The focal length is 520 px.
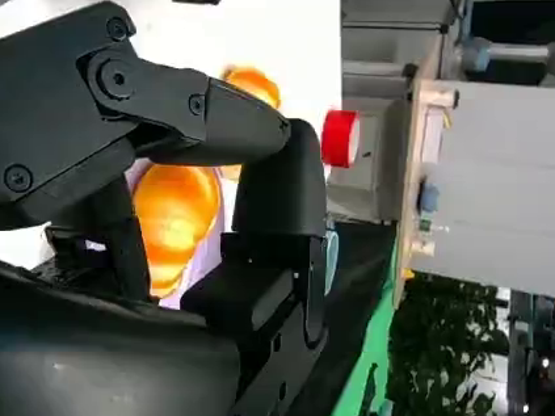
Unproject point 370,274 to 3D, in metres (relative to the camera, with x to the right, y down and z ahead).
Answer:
(0.199, 0.146, 1.119)

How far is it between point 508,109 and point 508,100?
4.4 cm

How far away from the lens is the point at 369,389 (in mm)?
1120

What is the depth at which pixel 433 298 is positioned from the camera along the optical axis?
405.3cm

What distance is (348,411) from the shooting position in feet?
3.103

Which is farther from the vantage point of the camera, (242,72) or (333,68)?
(333,68)

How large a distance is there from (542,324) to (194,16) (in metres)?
5.527

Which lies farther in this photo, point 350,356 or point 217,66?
point 350,356

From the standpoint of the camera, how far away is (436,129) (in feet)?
6.639

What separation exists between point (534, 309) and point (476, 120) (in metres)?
3.428

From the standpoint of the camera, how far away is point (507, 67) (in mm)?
2629

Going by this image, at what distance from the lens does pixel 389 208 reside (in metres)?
2.202

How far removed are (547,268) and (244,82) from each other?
271.0 cm

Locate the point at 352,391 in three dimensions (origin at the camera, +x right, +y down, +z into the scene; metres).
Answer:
(0.140, 0.346, 0.959)

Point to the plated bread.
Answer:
(175,219)

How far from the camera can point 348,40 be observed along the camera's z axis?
2326 millimetres

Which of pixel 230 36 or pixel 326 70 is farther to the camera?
pixel 326 70

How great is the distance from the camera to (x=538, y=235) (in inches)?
104.84
